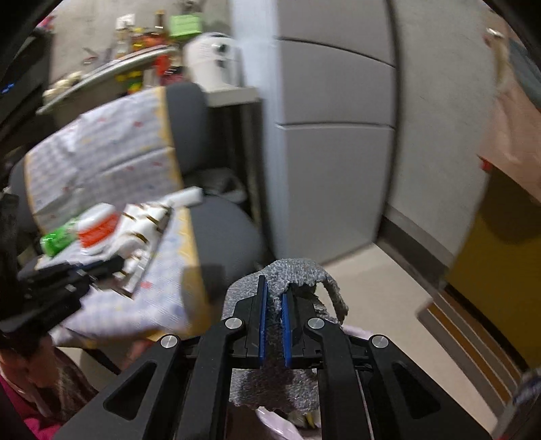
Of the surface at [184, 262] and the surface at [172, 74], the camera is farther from the surface at [172, 74].
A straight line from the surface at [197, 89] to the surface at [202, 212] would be 0.36 m long.
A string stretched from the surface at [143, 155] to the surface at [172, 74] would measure 0.39 m.
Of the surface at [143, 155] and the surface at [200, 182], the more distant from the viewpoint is the surface at [200, 182].
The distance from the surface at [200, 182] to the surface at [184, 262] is 0.33 m.
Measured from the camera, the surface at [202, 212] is 0.46 m away.
